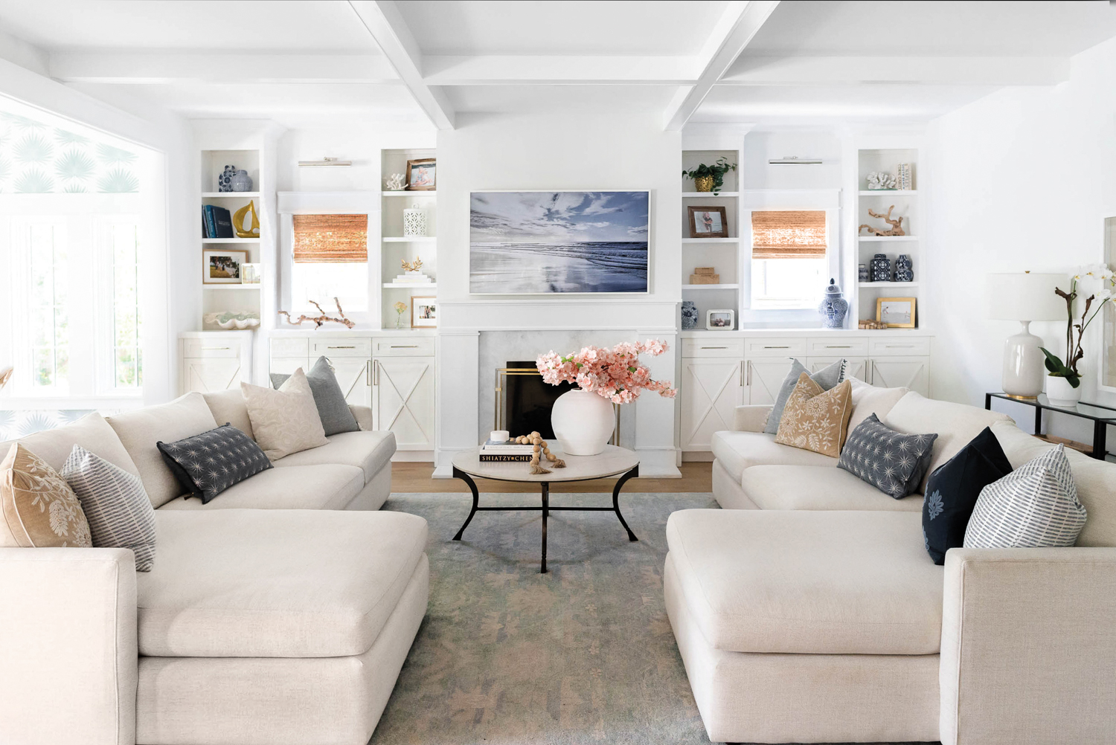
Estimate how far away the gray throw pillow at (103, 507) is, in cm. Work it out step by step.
Edges: (84, 448), (140, 571)
Real size ~ 37.3 cm
Size in pixels = sqrt((140 - 84)**2 + (571 - 448)**2) = 135 px
Focal length ~ 710 px
Depth = focal length * real size / size in pixels = 710 * 37.3 / 135 = 196.2 cm
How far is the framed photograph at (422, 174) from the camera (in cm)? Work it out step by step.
Edges: (420, 158), (420, 190)
Real size ~ 24.8 cm
Size in pixels = 190 - 158 = 32 px
Depth = focal length * real size / size in pixels = 710 * 24.8 / 32 = 550.2 cm
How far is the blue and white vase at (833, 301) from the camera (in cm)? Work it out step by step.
Edges: (838, 286), (826, 327)
Real size ~ 33.3 cm
Size in pixels = sqrt((838 - 826)**2 + (327 - 286)**2) = 43 px
Depth = focal length * real size / size in pixels = 710 * 33.3 / 43 = 549.8 cm
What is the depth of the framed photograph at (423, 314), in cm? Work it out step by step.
Edges: (423, 296), (423, 328)
Real size ~ 25.2 cm
Size in pixels = 328 - 296 = 32 px
Depth = focal length * real size / size in pixels = 710 * 25.2 / 32 = 559.1 cm
